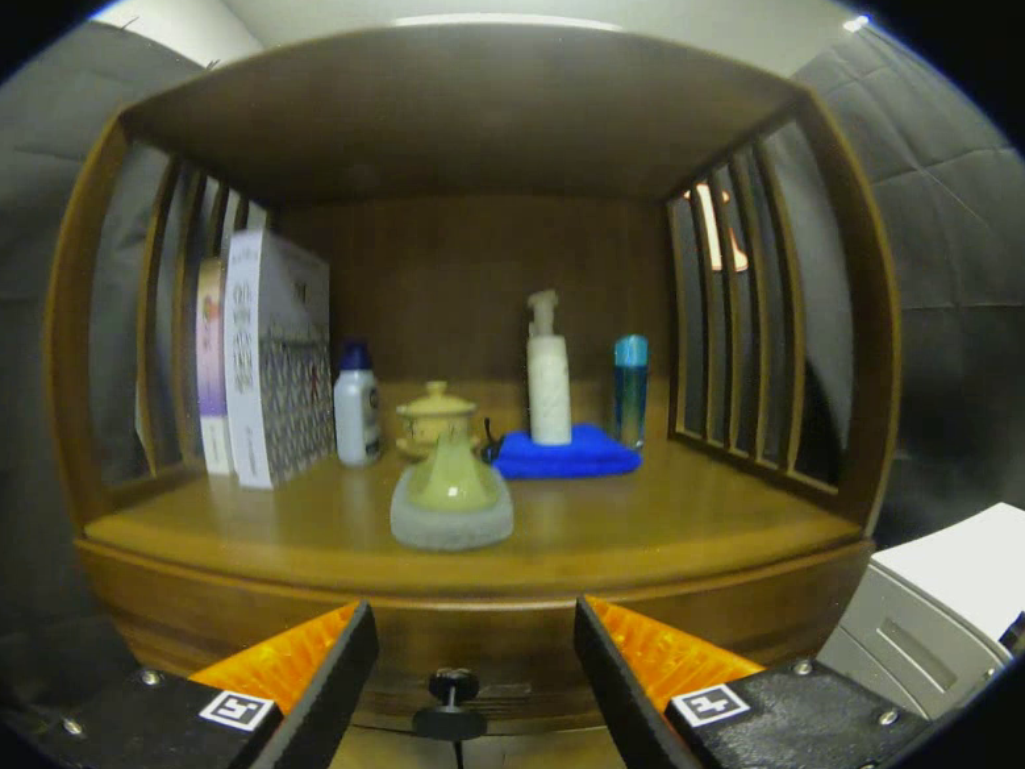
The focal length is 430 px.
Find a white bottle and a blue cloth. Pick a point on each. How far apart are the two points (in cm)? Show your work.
White bottle: pixel (549, 365), depth ~ 43.2 cm
Blue cloth: pixel (591, 457), depth ~ 36.6 cm
Offset across the image ~ 10.5 cm
Depth offset = 43.2 - 36.6 = 6.6 cm
Distance = sqrt(offset across the image**2 + depth offset**2) = sqrt(10.5**2 + 6.6**2) = 12.4 cm
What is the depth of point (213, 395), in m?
0.357
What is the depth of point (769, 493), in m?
0.281
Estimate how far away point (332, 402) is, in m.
0.483
